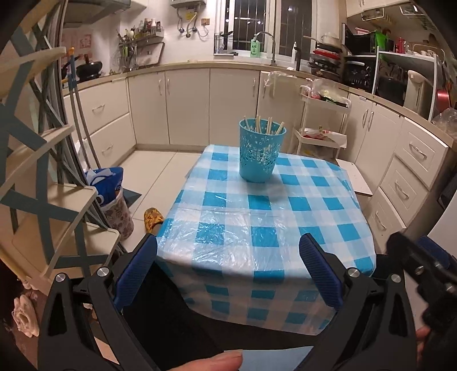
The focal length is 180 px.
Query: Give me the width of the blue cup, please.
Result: Maybe 4.4 in.
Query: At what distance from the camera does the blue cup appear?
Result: Its depth is about 17.4 in.
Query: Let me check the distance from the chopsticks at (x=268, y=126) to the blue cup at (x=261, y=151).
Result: Close to 4.5 in.
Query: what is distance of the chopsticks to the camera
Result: Around 19.6 in.
